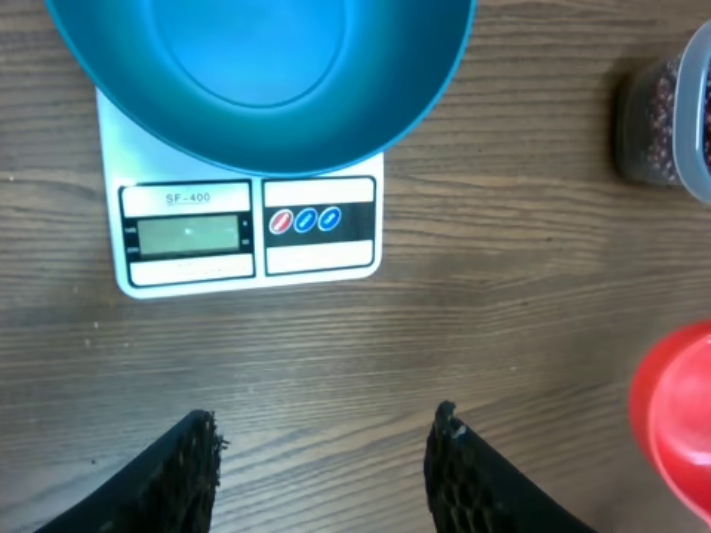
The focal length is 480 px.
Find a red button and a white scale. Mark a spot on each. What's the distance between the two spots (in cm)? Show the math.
Red button: pixel (280, 222), depth ≈ 27.2 cm
White scale: pixel (218, 230), depth ≈ 26.2 cm
Difference in the image plane ≈ 3.3 cm
Depth difference = 27.2 − 26.2 = 1.0 cm
Straight-line distance = √(difference in the image plane² + depth difference²) = √(3.3² + 1.0²) = 3.4 cm
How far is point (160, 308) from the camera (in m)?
0.276
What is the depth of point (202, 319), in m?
0.284
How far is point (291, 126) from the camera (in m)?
0.243
